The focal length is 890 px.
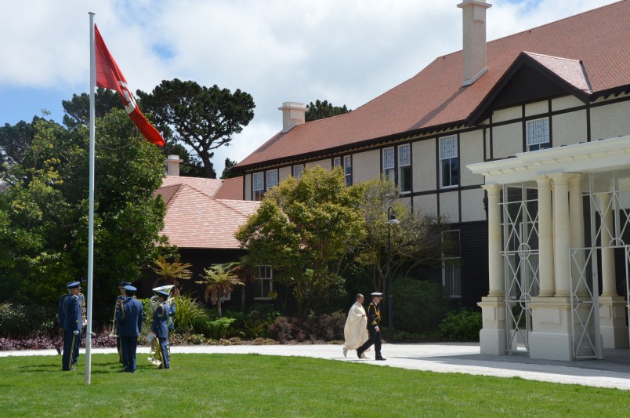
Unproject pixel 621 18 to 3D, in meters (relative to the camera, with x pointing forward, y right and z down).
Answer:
(31.50, 10.83, -6.72)

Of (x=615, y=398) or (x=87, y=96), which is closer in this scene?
(x=615, y=398)

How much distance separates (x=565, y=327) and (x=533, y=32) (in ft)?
61.2

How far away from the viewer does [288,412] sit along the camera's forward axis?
11.4m

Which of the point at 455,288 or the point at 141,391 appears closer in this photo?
the point at 141,391

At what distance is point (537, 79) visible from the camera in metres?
29.1

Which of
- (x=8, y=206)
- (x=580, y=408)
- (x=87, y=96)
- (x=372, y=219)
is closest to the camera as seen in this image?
(x=580, y=408)

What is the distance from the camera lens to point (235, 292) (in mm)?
31891

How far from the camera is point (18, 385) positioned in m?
14.3

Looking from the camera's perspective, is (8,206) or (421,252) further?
(421,252)

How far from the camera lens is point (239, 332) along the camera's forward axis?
28156 mm

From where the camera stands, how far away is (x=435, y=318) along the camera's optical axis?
1225 inches

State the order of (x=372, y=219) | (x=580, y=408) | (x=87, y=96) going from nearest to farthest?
1. (x=580, y=408)
2. (x=372, y=219)
3. (x=87, y=96)

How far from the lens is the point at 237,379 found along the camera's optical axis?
15.1 m

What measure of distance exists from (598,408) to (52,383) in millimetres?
8473

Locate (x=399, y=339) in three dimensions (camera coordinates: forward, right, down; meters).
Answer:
(29.09, 2.75, 4.27)

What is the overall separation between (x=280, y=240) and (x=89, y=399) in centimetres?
1655

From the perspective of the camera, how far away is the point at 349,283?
32.6 meters

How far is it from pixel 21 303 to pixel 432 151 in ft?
52.1

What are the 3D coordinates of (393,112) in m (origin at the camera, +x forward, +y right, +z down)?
(37.69, 3.33, -4.07)

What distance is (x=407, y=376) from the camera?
1595cm

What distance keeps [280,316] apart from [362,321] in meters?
8.31

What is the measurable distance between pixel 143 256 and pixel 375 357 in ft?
31.7
